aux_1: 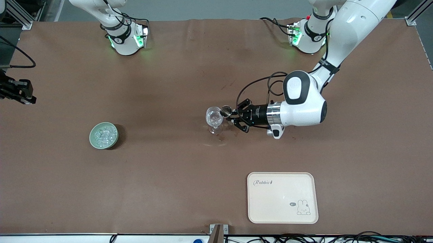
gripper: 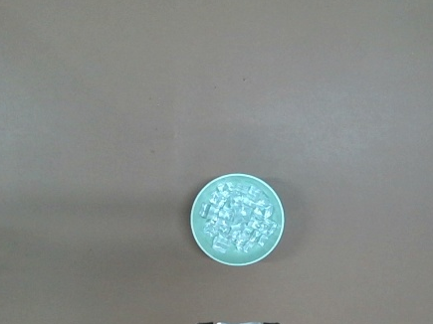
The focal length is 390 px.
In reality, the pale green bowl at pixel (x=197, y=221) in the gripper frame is 13.8 centimetres wide.
